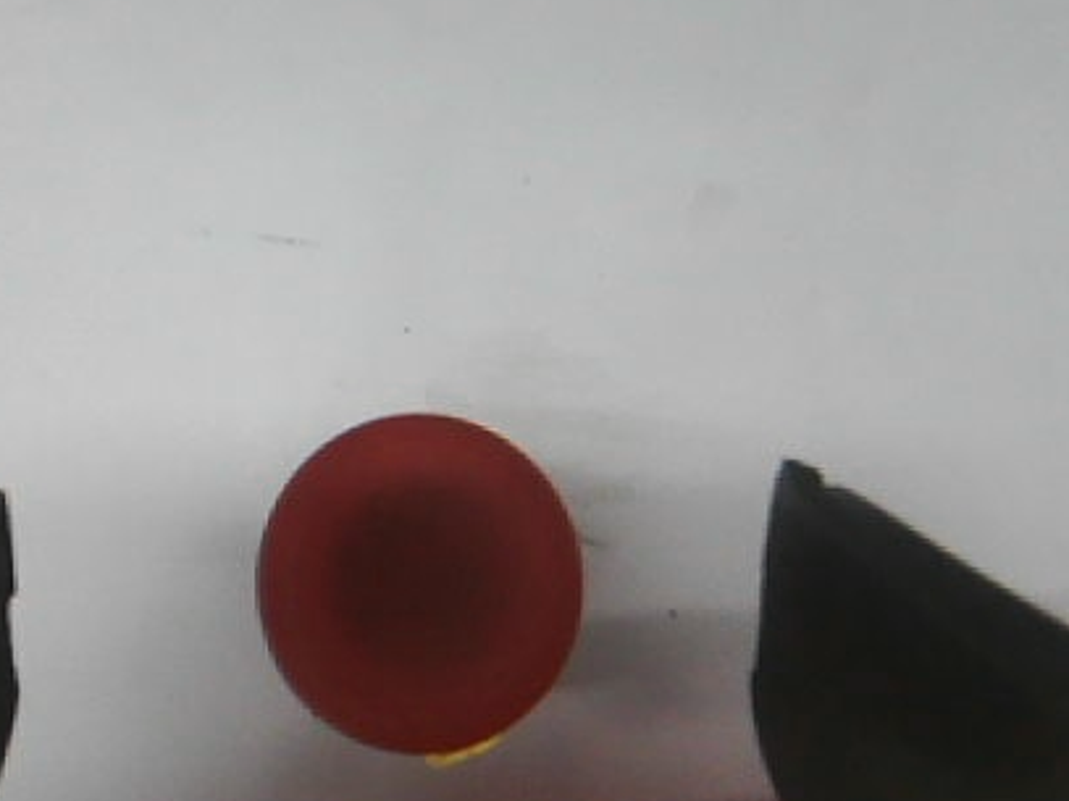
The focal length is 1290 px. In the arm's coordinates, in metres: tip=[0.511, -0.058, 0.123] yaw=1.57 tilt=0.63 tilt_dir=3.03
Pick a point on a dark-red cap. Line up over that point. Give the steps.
Dark-red cap: at (421, 581)
Going straight down, the gripper lands at: (353, 649)
Offset right in the image ~ 0.008 m
Offset up in the image ~ 0.007 m
Image right, in the arm's axes = (cos(yaw), sin(yaw)) = (cos(1.57), sin(1.57)) = (0.001, 1.000)
Image up, in the arm's axes = (-sin(yaw), cos(yaw)) = (-1.000, 0.001)
Move = offset right * image right + offset up * image up = 0.008 * (0.001, 1.000) + 0.007 * (-1.000, 0.001) = (-0.007, 0.008) m
Goal = tip + move = (0.511, -0.058) + (-0.007, 0.008) = (0.504, -0.050) m
Distance to move = sqrt((-0.007)**2 + 0.008**2) = 0.011 m
Lined up to begin with (within 0.02 m)? 0.011 < 0.02, so yes
